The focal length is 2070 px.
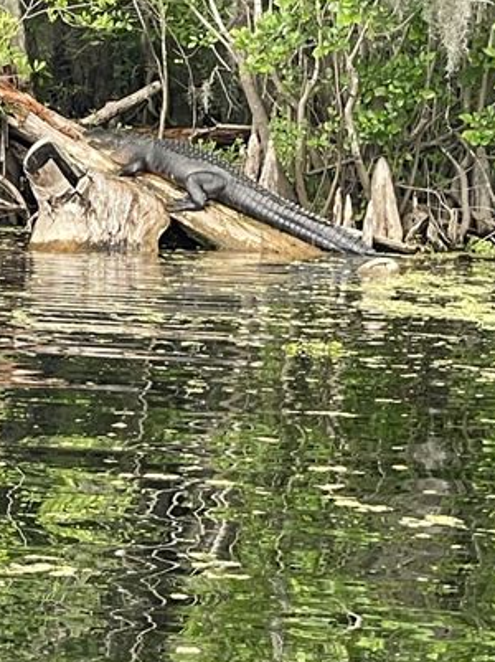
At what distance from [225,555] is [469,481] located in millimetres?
1752

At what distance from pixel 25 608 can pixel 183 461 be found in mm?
2414

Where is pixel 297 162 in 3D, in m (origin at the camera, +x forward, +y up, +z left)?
(21.72, 1.76, -0.53)

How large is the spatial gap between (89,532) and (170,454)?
1.57m

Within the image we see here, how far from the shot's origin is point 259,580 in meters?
5.69

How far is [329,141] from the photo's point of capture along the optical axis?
864 inches

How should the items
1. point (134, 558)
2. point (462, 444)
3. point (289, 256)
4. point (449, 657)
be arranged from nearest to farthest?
point (449, 657) < point (134, 558) < point (462, 444) < point (289, 256)

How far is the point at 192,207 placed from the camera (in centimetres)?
2043

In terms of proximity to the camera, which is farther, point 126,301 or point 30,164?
point 30,164

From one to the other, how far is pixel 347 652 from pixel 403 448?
3.29 metres

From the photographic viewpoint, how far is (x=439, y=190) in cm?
2217

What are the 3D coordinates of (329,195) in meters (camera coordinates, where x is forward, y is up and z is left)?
(21.97, 1.43, -0.87)

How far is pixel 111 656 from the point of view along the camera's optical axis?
4802 mm

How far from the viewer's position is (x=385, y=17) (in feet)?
66.9

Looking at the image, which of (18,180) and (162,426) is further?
(18,180)

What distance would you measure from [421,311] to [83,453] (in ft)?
22.3

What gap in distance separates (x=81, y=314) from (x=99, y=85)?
16094 millimetres

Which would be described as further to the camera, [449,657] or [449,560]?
[449,560]

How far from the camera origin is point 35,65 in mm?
21191

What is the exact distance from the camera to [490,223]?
21879 mm

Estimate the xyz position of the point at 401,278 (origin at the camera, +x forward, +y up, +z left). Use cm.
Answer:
(1739, 44, -129)

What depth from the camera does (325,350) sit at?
11.5 m

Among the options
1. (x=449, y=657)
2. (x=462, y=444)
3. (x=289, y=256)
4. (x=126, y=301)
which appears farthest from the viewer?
(x=289, y=256)
